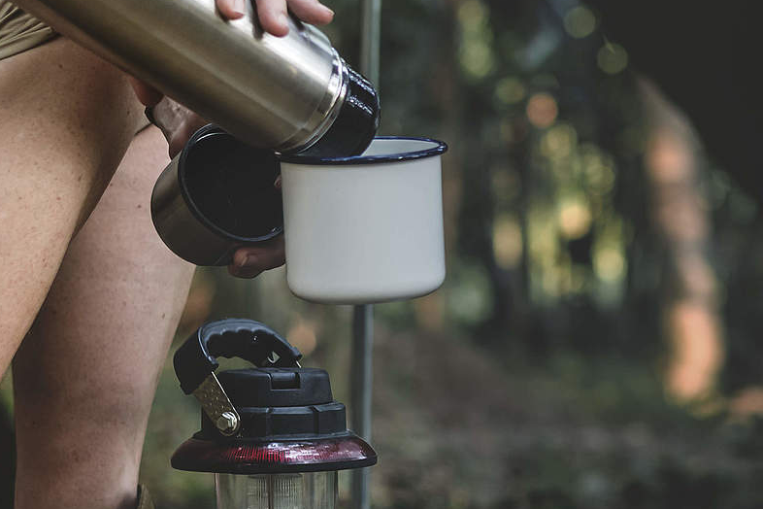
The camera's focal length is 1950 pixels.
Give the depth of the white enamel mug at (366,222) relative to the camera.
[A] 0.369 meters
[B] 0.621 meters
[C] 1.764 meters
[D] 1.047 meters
[D] 1.047 meters
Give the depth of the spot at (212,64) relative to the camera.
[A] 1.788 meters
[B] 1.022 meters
[B] 1.022 meters
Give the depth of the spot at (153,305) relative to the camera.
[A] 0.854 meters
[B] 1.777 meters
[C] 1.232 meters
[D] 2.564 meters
[C] 1.232 meters
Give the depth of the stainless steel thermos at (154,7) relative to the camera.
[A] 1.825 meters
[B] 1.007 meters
[B] 1.007 meters
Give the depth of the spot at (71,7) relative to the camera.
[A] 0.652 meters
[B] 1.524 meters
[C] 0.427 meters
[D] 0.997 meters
[D] 0.997 meters
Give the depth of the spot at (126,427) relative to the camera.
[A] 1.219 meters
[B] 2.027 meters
[A] 1.219 meters
